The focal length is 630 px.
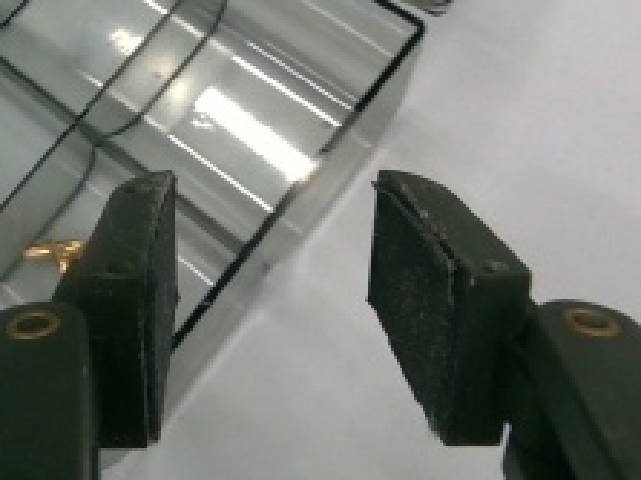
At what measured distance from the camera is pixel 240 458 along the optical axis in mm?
160

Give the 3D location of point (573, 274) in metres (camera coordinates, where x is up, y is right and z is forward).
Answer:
(-0.008, 0.064, 0.169)

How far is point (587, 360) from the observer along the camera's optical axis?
0.224 feet

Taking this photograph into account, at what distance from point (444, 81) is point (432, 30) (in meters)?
0.017

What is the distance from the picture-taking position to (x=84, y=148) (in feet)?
0.552

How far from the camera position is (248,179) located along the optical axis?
174mm

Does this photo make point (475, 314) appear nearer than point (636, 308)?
Yes

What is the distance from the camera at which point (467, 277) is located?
0.246 feet

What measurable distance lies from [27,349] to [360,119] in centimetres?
9.2

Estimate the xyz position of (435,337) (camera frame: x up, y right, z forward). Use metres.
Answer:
(-0.012, 0.014, 0.081)

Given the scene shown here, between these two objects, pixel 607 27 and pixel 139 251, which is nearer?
pixel 139 251

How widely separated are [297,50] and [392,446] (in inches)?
4.40

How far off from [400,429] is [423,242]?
91mm

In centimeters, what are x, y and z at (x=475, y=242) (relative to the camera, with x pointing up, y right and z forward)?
(0.0, 1.9, 8.0)

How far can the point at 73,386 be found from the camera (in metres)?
0.058

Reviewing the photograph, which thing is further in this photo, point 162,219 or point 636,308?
point 636,308

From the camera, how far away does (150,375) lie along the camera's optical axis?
0.242ft

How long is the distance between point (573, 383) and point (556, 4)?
0.502 ft

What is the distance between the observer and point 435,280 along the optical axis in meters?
0.080

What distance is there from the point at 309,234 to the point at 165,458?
2.73 inches

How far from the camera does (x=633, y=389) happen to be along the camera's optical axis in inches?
2.56
